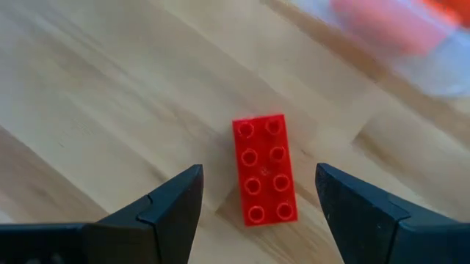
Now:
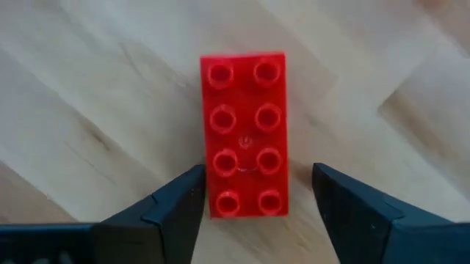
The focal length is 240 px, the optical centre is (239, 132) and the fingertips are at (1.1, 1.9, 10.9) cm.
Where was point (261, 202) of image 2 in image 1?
[278, 211]
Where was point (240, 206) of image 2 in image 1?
[264, 215]
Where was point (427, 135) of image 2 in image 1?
[388, 158]
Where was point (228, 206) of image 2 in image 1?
[256, 216]
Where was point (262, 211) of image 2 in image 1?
[280, 218]
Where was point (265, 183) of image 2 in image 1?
[280, 198]
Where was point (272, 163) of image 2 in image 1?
[284, 184]
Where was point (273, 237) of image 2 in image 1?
[289, 242]
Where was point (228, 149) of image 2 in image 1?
[254, 176]
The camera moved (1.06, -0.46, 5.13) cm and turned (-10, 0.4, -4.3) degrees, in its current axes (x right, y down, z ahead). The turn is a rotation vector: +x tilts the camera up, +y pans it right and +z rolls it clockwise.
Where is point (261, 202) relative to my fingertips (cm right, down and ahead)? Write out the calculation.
Same point in image 1: (278, 211)
Lens distortion: small
With the camera's turn undone = (278, 211) rotated by (10, -0.4, 4.3) degrees = (270, 169)
Shift in y = 169 − 202 = -33 px
Pixels from centre = 169 − 132 = 37 px
Depth = (focal length × move down − pixels from centre × move ahead) / shift = (240 × (-0.46) − 37 × 5.13) / (-33) = (-110.4 − 189.81) / (-33) = -300.21 / (-33) = 9.1 cm
Right of the camera = (x − centre x) × depth / focal length = (261 − 239) × 9.1 / 240 = 0.8 cm
Down from the camera = (y − centre y) × depth / focal length = (202 − 132) × 9.1 / 240 = 2.7 cm
From the fingertips = (right, down, depth) − fingertips = (0.8, 2.7, 9.1) − (1.1, 1.9, 10.9) = (-0.3, 0.8, -1.8) cm
Would the fingertips close on that exact spot? yes
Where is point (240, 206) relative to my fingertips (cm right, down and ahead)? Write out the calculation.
Same point in image 1: (264, 215)
Lens distortion: small
With the camera's turn undone = (264, 215) rotated by (10, -0.4, 4.3) degrees = (257, 172)
Shift in y = 172 − 206 = -34 px
Pixels from centre = 172 − 132 = 40 px
Depth = (focal length × move down − pixels from centre × move ahead) / shift = (240 × (-0.46) − 40 × 5.13) / (-34) = (-110.4 − 205.2) / (-34) = -315.6 / (-34) = 9.3 cm
Right of the camera = (x − centre x) × depth / focal length = (240 − 239) × 9.3 / 240 = 0.0 cm
Down from the camera = (y − centre y) × depth / focal length = (206 − 132) × 9.3 / 240 = 2.9 cm
From the fingertips = (right, down, depth) − fingertips = (0.0, 2.9, 9.3) − (1.1, 1.9, 10.9) = (-1.1, 1.0, -1.6) cm
Would the fingertips close on that exact spot? yes
